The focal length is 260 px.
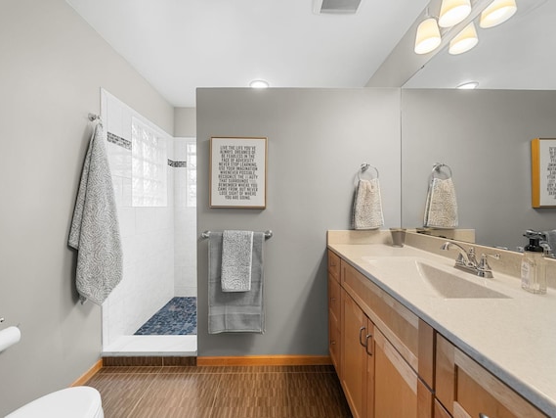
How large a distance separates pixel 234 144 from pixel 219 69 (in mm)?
895

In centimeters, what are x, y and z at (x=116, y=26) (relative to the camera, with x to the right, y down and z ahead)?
(-113, -128, 183)

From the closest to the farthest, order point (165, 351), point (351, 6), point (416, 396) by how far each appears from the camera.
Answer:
point (416, 396) < point (351, 6) < point (165, 351)

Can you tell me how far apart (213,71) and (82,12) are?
958mm

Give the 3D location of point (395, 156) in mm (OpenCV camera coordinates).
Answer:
(875, -395, 1970)

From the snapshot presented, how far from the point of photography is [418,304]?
29.0 inches

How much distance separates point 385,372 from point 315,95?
1.75 m

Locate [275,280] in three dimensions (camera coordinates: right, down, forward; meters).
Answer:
(-0.02, 0.53, 1.96)

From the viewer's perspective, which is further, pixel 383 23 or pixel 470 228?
pixel 383 23

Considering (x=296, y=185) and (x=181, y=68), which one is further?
(x=181, y=68)

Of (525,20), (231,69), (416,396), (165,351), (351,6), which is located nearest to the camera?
(416,396)

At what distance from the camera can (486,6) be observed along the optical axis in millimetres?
1230

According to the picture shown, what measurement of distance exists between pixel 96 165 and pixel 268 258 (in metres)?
1.32

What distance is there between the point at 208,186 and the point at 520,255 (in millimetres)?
1735

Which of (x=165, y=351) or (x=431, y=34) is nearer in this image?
(x=431, y=34)

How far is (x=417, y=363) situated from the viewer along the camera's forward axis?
0.73m

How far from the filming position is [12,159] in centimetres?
128

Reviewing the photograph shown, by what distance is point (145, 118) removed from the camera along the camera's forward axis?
2555 mm

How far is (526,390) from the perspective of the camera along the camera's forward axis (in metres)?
0.41

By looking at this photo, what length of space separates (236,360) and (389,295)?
1.49 metres

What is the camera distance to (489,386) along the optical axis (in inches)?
19.5

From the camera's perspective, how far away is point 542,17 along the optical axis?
96 centimetres

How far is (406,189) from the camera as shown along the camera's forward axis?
6.20ft
